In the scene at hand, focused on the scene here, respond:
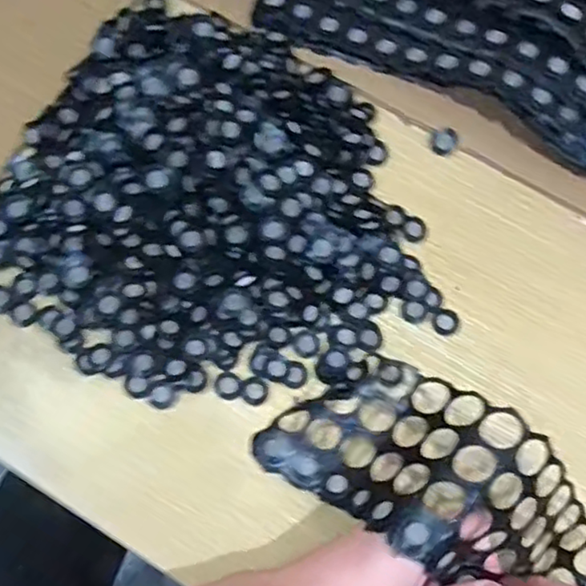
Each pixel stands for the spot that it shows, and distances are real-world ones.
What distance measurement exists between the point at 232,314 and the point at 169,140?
0.388 feet

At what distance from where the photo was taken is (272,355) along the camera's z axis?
1.367ft

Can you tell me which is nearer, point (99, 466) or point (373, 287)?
point (99, 466)

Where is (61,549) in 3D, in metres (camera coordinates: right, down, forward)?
(-0.210, 0.234, 0.530)

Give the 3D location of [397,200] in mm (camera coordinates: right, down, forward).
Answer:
(70, -63, 490)

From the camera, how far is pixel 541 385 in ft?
1.467

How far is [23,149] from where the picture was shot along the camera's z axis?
441 mm

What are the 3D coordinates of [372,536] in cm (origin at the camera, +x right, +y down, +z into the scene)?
(4.1, 13.0, 33.5)

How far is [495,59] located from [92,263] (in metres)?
0.313

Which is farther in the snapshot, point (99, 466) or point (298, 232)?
point (298, 232)

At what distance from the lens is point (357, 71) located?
51.8 centimetres

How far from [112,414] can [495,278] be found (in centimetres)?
28.1

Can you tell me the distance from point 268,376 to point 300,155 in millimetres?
146

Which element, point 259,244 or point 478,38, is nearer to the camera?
point 259,244

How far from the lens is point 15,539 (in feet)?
1.705

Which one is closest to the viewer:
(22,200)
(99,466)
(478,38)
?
(99,466)

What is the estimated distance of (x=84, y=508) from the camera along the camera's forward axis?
0.363 metres

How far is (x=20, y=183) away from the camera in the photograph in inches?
16.44

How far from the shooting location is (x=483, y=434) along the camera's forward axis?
1.135 feet

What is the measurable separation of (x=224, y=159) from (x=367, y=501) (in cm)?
22.8

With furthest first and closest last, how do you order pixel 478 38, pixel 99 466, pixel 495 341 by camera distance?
pixel 478 38 → pixel 495 341 → pixel 99 466

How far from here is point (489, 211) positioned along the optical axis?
50.9 centimetres

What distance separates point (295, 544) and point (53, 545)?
277mm
